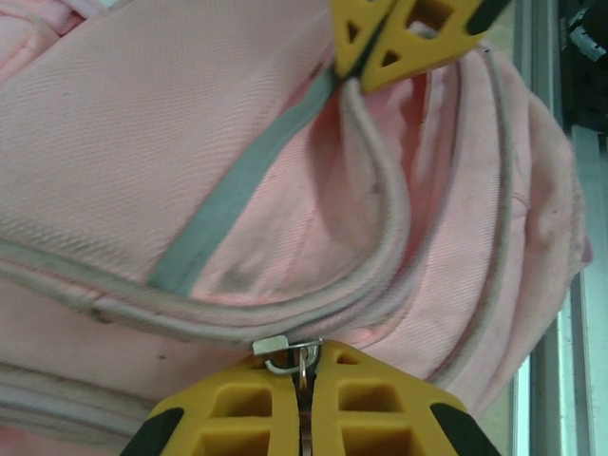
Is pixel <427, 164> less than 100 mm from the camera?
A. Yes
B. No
B
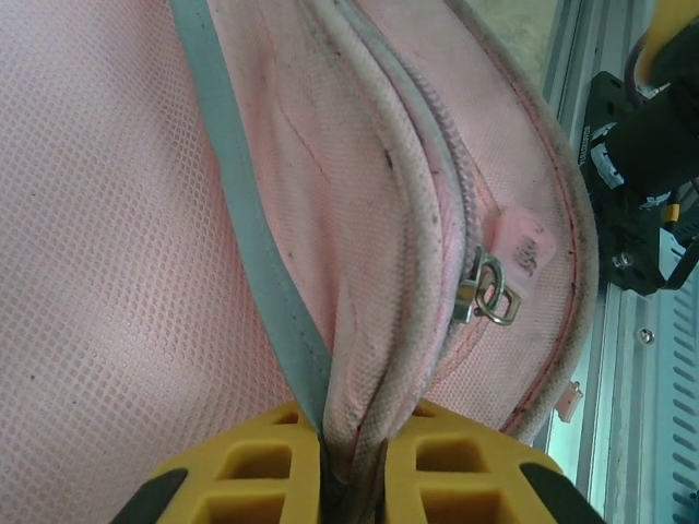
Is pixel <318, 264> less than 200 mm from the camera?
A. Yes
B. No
A
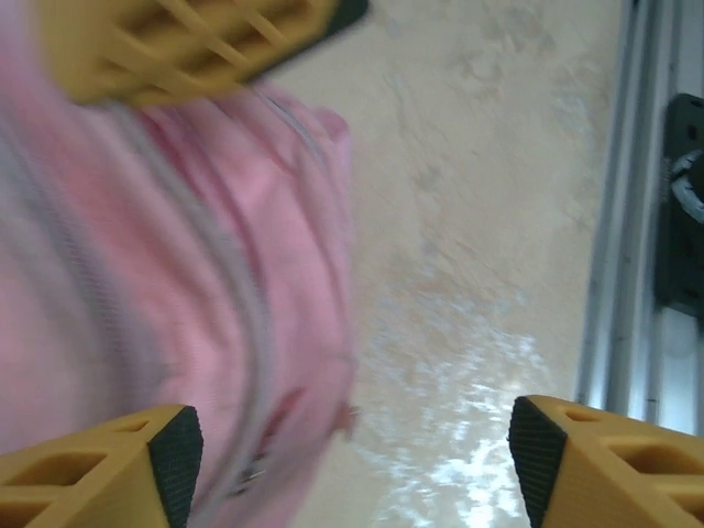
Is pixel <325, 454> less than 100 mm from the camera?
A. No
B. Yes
A
